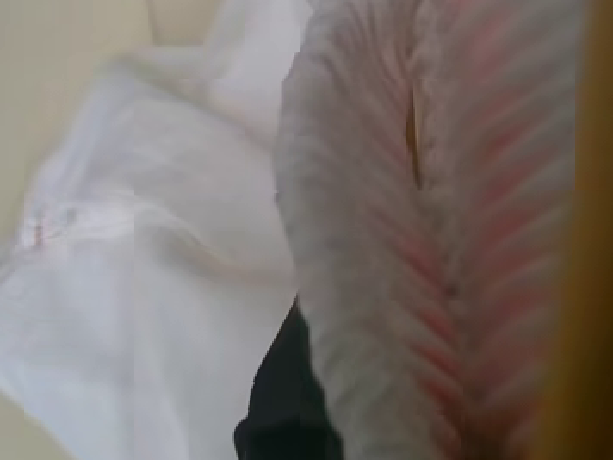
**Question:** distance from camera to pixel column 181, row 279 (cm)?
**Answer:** approximately 19.3 centimetres

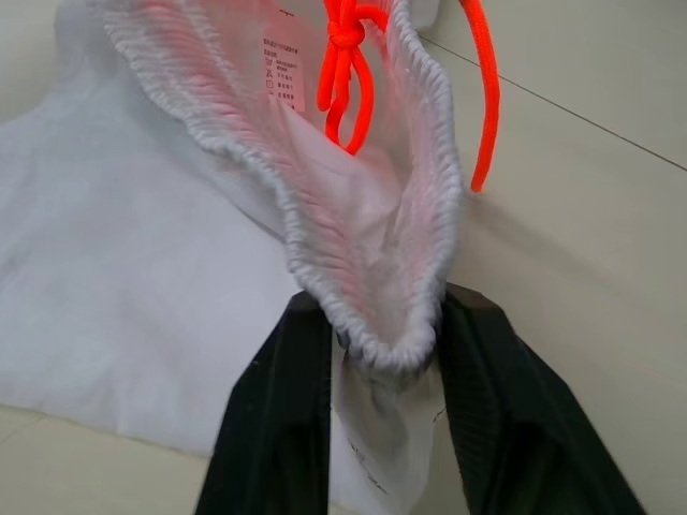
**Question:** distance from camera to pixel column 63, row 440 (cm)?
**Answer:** approximately 15.1 centimetres

